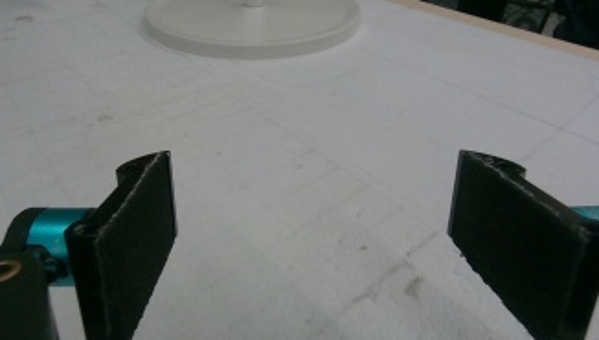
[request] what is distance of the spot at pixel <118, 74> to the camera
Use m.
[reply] 0.286m
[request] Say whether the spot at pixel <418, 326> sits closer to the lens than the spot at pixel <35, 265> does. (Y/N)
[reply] N
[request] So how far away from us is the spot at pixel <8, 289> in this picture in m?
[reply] 0.053m
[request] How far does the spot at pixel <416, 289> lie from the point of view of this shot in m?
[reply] 0.154m
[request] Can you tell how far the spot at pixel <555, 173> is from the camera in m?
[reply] 0.214m
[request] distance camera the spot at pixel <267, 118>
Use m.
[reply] 0.245m
